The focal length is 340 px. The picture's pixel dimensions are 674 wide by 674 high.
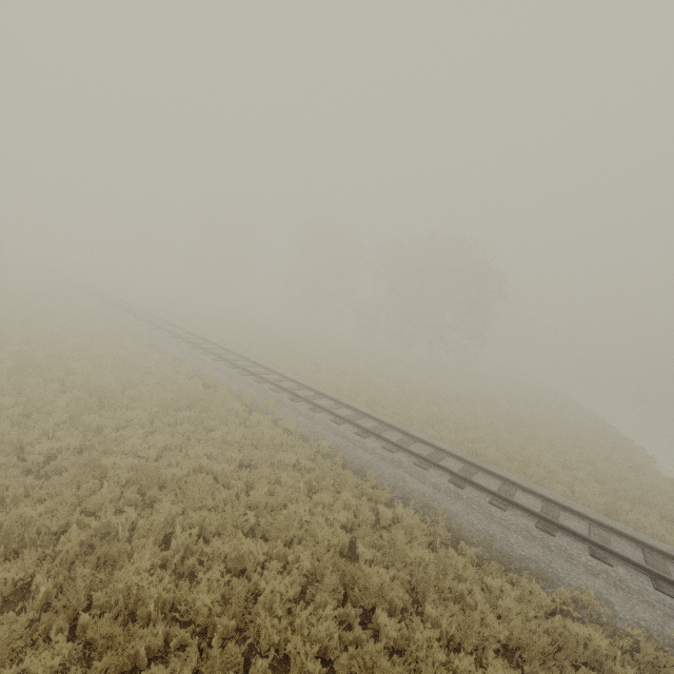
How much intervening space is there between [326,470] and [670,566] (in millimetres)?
9337

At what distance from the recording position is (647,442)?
95.3ft

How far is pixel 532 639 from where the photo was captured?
5.86 metres

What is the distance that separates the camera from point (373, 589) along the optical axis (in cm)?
611

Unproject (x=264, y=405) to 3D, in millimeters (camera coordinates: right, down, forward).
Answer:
(-2970, 2840, 13875)

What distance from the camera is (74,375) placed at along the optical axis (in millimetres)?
13211

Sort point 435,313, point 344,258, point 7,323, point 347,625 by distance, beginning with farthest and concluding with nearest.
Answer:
point 344,258 > point 435,313 > point 7,323 > point 347,625

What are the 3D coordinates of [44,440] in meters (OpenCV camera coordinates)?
(-7.37, 2.62, 8.50)

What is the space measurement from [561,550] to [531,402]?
23.8 meters

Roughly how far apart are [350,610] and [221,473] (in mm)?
4770

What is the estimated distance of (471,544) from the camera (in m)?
8.41

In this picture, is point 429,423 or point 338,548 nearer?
point 338,548

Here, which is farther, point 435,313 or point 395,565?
point 435,313

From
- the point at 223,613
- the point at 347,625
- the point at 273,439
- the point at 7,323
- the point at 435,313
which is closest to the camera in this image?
the point at 223,613

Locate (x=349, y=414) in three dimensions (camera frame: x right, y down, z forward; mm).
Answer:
(530, 3390, 14758)

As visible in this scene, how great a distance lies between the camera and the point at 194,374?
1628cm

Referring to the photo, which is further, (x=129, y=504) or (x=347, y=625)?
(x=129, y=504)

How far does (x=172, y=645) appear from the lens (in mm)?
4773

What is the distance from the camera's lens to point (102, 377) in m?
13.3

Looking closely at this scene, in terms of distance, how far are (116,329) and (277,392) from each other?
12751mm

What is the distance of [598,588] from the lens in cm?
755
